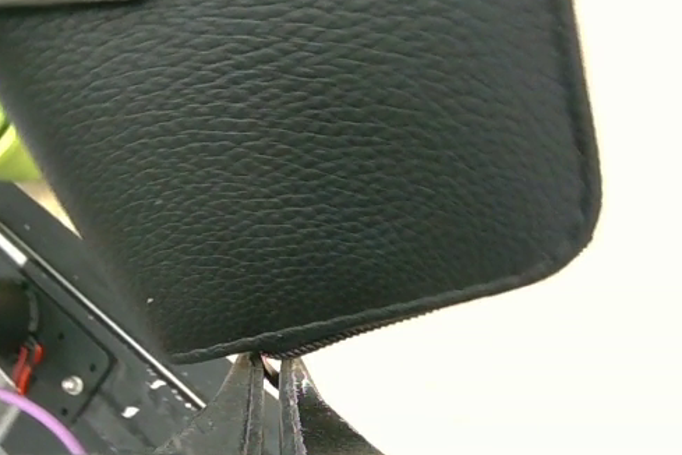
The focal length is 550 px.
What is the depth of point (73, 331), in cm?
41.9
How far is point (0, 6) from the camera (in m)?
0.092
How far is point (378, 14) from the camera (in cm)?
9.2
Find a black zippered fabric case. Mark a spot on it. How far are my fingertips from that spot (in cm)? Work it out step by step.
Where the fingertips would meet: pixel (275, 366), depth ≈ 14.9 cm
Black zippered fabric case: pixel (301, 152), depth ≈ 10.4 cm
Forward = object depth − fingertip depth = 10.4 − 14.9 = -4.5 cm
Right of the fingertips ≈ 0.5 cm
Down from the fingertips ≈ -4.6 cm
Straight-line distance = √(forward² + right² + down²) = √((-4.5)² + 0.5² + (-4.6)²) = 6.5 cm
